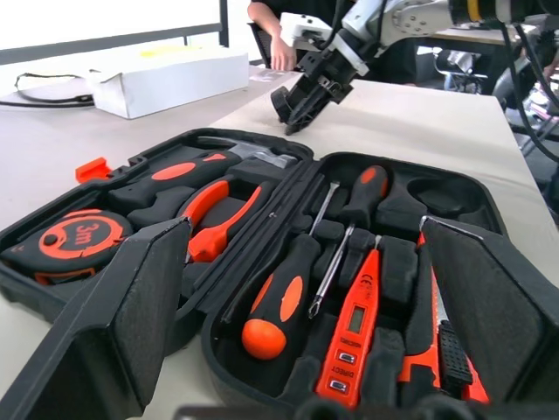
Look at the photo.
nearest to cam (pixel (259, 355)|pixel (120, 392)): pixel (120, 392)
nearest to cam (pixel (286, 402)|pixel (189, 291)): pixel (286, 402)
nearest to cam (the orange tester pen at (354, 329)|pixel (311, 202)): orange tester pen at (354, 329)
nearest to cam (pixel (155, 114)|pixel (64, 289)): pixel (64, 289)
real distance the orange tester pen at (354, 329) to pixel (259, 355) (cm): 4.7
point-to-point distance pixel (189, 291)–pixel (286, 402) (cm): 7.3
